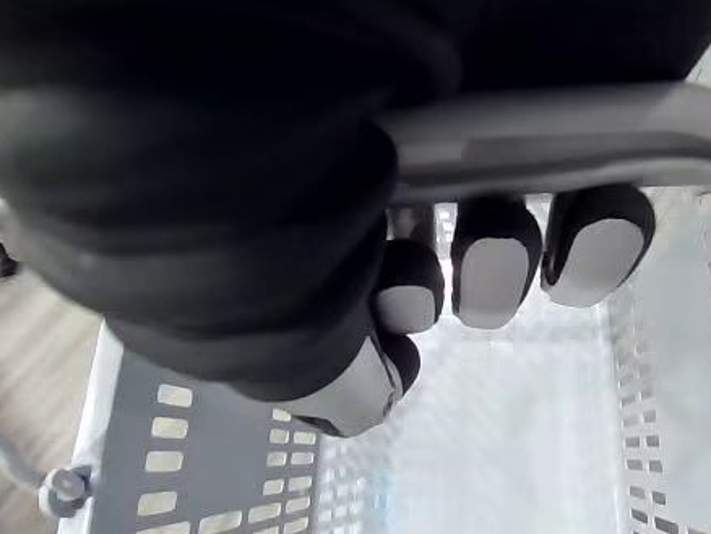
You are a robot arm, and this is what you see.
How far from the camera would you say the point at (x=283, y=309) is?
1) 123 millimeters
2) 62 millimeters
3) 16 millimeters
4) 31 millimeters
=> 2) 62 millimeters
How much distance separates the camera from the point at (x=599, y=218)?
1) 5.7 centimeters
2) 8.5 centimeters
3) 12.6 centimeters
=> 2) 8.5 centimeters
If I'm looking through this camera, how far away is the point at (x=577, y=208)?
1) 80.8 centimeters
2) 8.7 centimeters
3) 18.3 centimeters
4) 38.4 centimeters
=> 2) 8.7 centimeters
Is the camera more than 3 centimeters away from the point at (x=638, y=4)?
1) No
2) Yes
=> 2) Yes
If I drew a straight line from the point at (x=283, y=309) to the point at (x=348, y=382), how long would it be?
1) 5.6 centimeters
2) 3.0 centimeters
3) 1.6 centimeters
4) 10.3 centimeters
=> 2) 3.0 centimeters
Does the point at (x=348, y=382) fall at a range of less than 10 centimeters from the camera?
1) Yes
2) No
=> 1) Yes
